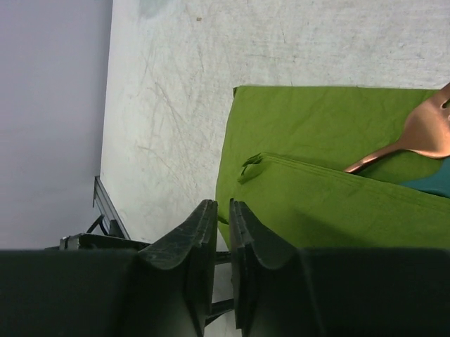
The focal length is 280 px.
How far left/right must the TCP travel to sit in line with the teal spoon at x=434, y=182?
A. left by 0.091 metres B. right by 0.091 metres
B. right by 0.091 metres
